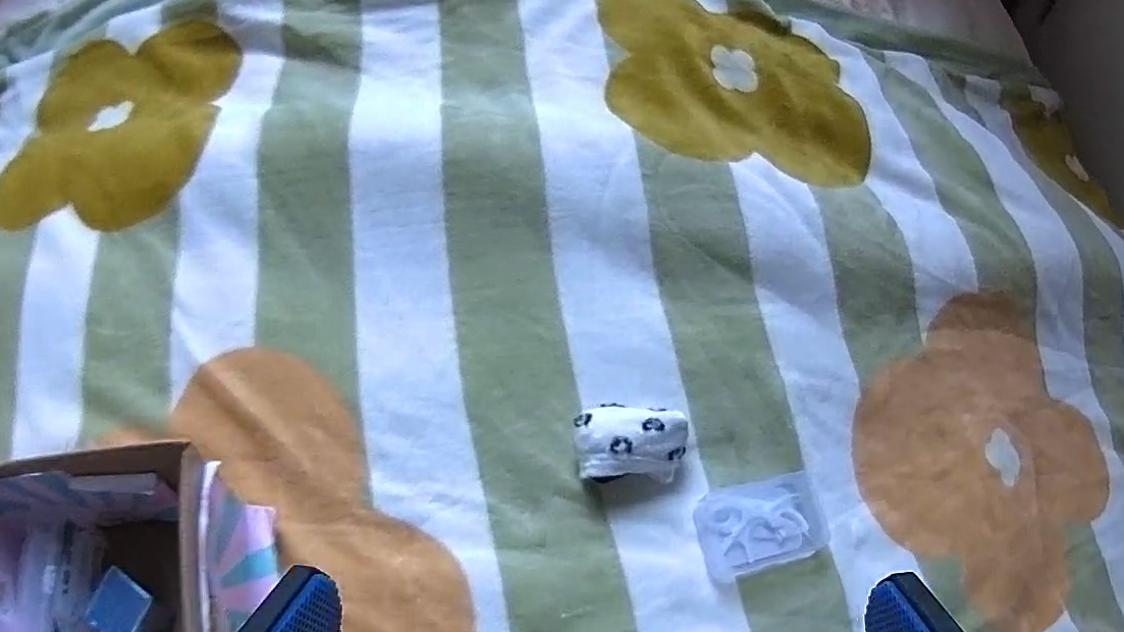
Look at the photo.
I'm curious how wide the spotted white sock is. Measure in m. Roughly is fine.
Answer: 0.04
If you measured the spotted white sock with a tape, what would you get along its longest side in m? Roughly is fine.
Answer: 0.07
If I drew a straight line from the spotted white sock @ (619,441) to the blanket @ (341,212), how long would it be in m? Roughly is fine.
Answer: 0.25
